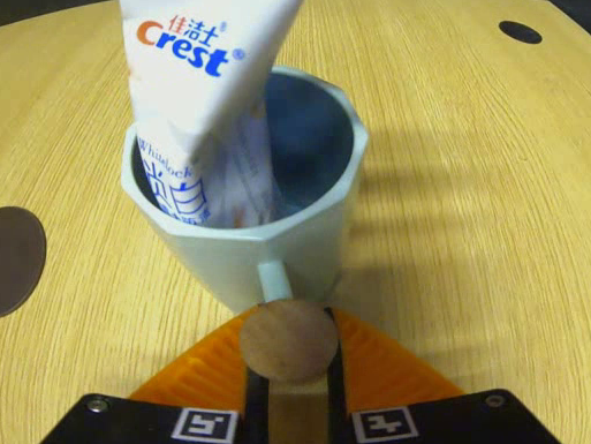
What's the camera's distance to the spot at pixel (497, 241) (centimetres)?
19.0 centimetres.
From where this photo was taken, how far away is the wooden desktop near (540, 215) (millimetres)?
196 millimetres.
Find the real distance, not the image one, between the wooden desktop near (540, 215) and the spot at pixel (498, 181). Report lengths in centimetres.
3.9 centimetres.
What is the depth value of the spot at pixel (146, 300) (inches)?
7.1 inches.
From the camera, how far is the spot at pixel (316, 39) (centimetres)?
30.6 centimetres.
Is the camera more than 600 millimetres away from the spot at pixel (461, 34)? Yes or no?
No.
